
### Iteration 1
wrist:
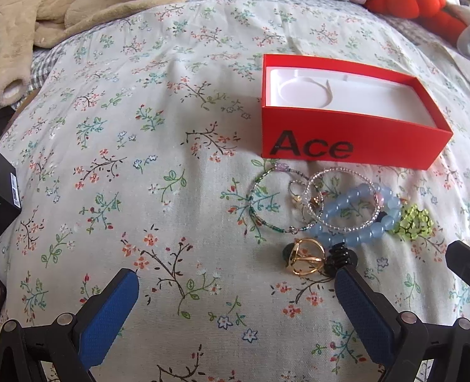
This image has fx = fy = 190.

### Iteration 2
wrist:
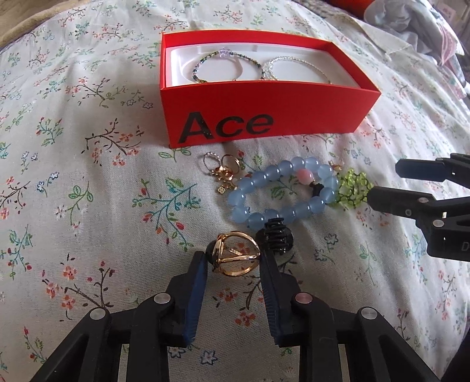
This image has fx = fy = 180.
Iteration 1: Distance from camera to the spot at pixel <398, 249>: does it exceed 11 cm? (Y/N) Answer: Y
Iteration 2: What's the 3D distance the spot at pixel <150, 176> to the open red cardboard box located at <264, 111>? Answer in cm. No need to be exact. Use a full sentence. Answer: The direct distance between the spot at pixel <150, 176> and the open red cardboard box located at <264, 111> works out to 9 cm.
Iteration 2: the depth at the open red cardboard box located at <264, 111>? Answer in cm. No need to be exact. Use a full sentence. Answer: The open red cardboard box located at <264, 111> is at a depth of 14 cm.
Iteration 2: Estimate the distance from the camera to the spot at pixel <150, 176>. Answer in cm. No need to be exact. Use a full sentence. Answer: The estimated depth of the spot at pixel <150, 176> from the camera is 14 cm.
